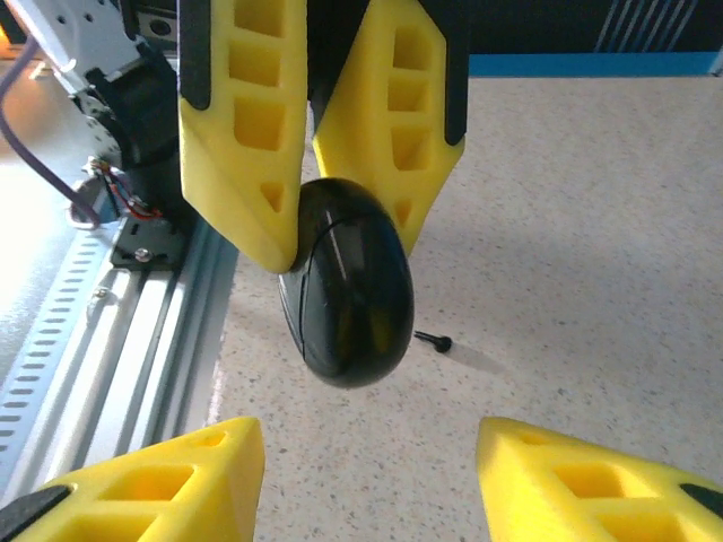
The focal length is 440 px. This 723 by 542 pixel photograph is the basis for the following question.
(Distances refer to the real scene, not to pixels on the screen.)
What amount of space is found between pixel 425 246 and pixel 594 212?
18.9cm

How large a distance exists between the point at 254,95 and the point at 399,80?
0.034 m

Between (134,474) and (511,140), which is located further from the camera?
(511,140)

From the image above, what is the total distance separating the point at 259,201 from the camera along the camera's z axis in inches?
3.55

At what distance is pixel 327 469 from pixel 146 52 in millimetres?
356

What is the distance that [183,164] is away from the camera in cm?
9.5

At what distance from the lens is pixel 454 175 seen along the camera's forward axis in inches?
19.70

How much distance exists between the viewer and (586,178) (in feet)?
1.625

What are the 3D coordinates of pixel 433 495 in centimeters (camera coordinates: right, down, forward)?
(4.9, 15.3, 30.7)

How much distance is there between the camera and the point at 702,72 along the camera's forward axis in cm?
66.5

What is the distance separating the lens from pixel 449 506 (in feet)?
0.993

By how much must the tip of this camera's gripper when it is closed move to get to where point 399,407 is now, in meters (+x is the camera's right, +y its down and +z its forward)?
(0.027, 0.068, 0.251)

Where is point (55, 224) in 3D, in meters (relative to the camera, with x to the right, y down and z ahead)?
(-0.327, -0.055, 0.466)

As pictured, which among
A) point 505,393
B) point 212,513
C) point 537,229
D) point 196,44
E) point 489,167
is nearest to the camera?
point 212,513

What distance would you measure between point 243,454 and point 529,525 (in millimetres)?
49

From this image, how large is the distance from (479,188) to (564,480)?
44.8 centimetres

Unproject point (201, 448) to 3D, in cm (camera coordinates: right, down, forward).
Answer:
(-2.8, 3.0, 7.5)

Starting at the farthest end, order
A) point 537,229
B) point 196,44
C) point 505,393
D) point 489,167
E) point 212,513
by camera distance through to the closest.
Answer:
1. point 489,167
2. point 537,229
3. point 505,393
4. point 196,44
5. point 212,513

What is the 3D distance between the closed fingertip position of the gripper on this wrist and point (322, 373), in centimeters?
1.7

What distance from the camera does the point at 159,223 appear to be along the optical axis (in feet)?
1.472

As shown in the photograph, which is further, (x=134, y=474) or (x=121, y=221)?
(x=121, y=221)

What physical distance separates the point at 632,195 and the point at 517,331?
23.0 cm

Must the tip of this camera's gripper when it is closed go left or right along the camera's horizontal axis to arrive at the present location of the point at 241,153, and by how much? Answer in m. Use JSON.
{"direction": "left", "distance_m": 0.026}

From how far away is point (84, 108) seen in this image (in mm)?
369

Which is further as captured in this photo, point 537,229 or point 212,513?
point 537,229

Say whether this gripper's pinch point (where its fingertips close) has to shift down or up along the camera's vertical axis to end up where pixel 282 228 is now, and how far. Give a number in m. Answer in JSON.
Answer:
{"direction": "up", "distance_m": 0.044}

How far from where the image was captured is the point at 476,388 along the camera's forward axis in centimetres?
35.2
